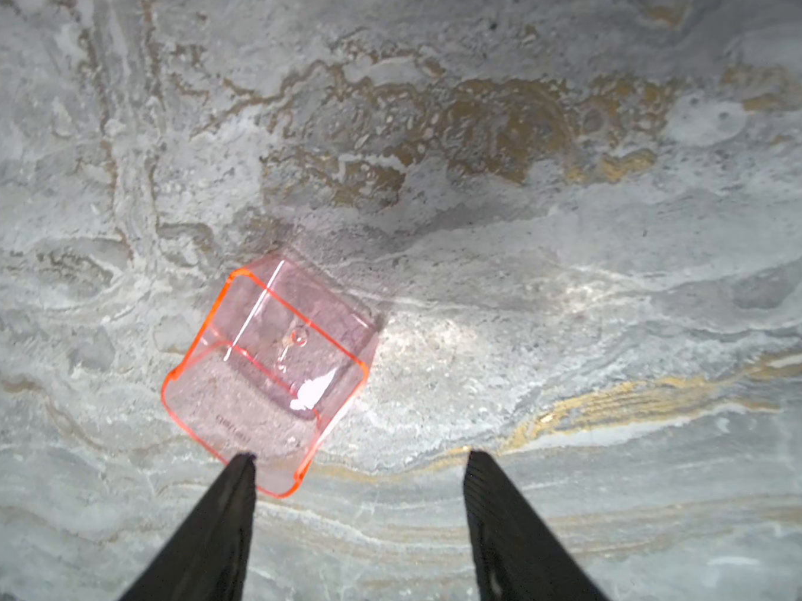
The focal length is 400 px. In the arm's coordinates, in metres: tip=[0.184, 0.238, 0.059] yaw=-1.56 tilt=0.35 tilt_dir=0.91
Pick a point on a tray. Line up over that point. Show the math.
Tray: pixel (267, 371)
Spot straight below the gripper: (406, 365)
Error right in the picture ≈ -0.055 m
Error up in the picture ≈ -0.011 m
Picture right, in the arm's axes = (cos(yaw), sin(yaw)) = (cos(-1.56), sin(-1.56)) = (0.011, -1.000)
Picture up, in the arm's axes = (-sin(yaw), cos(yaw)) = (1.000, 0.011)
Move = error right · picture right + error up · picture up = -0.055 · (0.011, -1.000) + (-0.011) · (1.000, 0.011) = (-0.012, 0.055) m
New position = tip + move = (0.184, 0.238) + (-0.012, 0.055) = (0.172, 0.293) m
Length of the move = √((-0.012)² + 0.055²) = 0.056 m
Lined up before moving (within 0.02 m)? 0.056 ≥ 0.02, so no
